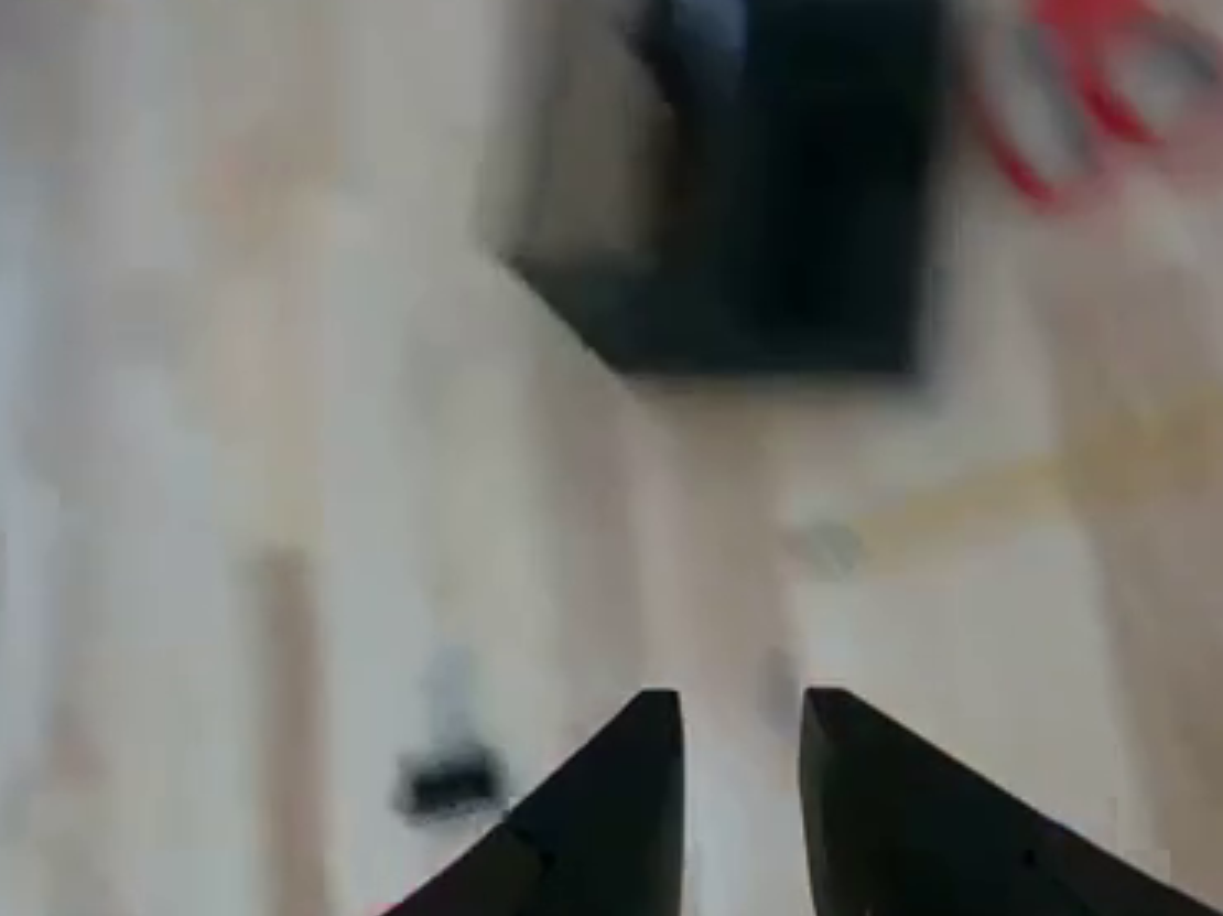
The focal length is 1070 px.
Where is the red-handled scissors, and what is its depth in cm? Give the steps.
Position in the image: (1092, 81)
Edges: (1018, 191), (1162, 10)
Apparent size = √((1162 − 1018)² + (191 − 10)²) = 231 px
Real size ≈ 7.3 cm
Depth = focal length × real size / apparent size = 1070 × 7.3 / 231 = 33.8 cm
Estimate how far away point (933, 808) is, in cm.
7.7
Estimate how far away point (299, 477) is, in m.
0.410
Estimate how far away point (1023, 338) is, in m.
0.331
